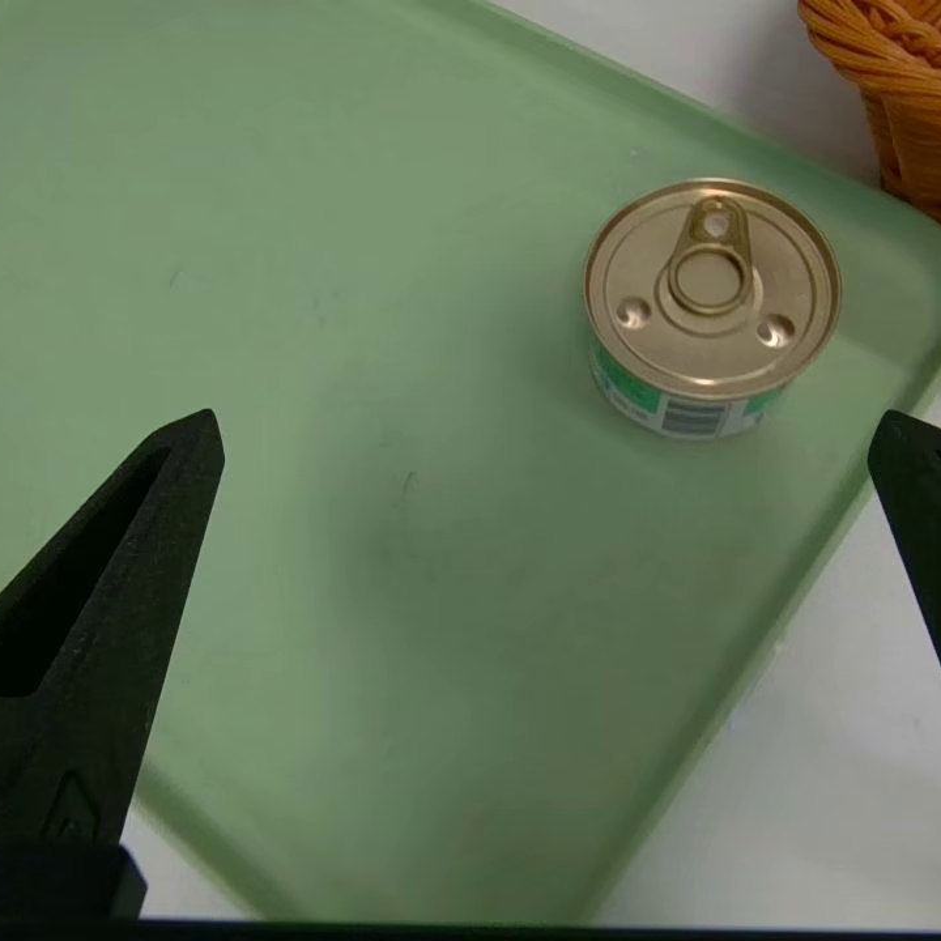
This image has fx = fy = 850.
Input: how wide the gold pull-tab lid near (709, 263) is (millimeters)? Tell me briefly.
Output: The real-world width of the gold pull-tab lid near (709, 263) is close to 20 millimeters.
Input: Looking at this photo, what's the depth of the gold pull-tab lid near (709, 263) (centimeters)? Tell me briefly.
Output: The distance from the camera to the gold pull-tab lid near (709, 263) is 22.4 centimeters.
